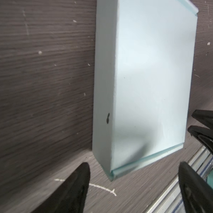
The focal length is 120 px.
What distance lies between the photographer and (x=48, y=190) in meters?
0.120

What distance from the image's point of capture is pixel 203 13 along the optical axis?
178mm

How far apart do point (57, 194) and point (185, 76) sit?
0.144 metres

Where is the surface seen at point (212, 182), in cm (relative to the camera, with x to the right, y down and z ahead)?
(26.1, 17.7, 25.3)

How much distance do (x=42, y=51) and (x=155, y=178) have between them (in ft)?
0.691

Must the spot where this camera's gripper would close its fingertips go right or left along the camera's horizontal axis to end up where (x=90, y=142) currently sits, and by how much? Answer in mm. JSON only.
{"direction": "left", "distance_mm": 35}

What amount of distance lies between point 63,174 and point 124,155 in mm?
63

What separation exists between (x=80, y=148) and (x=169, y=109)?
0.095m

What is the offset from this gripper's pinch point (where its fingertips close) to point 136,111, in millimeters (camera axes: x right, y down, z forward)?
(4, -43, 0)

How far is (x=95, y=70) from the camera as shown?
0.116 m

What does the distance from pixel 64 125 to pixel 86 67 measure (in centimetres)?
5.2

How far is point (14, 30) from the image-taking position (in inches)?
3.70

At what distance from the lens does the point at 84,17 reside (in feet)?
0.354

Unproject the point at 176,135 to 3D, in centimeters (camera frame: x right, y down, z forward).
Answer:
(7.9, 3.1, 12.3)

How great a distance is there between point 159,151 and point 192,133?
0.062m

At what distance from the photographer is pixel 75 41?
108 mm

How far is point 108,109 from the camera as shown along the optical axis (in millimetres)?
92

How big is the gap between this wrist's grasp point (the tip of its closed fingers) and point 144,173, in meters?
0.096

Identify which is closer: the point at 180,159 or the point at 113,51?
the point at 113,51

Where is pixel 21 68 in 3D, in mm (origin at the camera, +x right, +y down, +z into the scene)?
(-58, -25, 99)

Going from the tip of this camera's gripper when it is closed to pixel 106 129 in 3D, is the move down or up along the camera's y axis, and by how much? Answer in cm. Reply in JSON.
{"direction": "up", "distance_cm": 3.1}

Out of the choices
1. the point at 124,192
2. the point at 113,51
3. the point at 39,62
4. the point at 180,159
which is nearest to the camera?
the point at 113,51

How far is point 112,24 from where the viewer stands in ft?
0.271

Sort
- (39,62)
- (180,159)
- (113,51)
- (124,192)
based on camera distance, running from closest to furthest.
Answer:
(113,51) → (39,62) → (124,192) → (180,159)

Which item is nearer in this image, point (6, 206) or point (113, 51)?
point (113, 51)

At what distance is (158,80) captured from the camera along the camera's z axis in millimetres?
100
